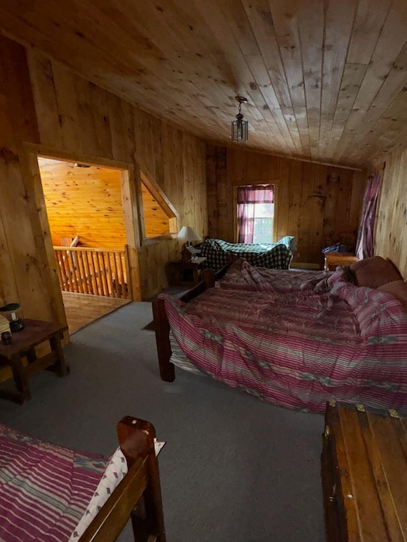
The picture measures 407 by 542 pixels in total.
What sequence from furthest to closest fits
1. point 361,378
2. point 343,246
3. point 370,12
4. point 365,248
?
1. point 343,246
2. point 365,248
3. point 361,378
4. point 370,12

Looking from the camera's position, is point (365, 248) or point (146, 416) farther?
point (365, 248)

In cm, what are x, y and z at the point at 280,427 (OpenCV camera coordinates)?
(49, 99, 167)

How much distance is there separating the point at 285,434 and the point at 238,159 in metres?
5.31

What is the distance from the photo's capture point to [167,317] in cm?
201

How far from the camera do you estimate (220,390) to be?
2.04 meters

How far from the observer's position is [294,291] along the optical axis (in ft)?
8.66

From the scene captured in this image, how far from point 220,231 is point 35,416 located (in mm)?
4983

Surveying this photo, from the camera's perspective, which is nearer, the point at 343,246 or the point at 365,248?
the point at 365,248

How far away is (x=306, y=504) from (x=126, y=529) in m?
0.84

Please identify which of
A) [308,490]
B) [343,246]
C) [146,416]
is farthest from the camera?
[343,246]

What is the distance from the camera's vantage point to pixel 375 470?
3.14ft

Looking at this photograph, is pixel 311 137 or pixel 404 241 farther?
pixel 311 137

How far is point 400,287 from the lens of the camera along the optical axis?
186 centimetres

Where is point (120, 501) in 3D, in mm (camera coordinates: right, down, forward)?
(-227, 638, 753)

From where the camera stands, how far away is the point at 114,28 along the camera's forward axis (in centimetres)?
171

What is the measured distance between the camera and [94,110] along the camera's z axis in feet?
9.73

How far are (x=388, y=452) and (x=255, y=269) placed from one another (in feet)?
7.61

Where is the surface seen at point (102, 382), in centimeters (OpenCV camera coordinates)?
(-82, 91, 225)

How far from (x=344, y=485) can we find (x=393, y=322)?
1.01 metres

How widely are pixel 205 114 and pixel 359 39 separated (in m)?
2.39

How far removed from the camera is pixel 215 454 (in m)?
1.53

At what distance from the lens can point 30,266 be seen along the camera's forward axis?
8.15 feet
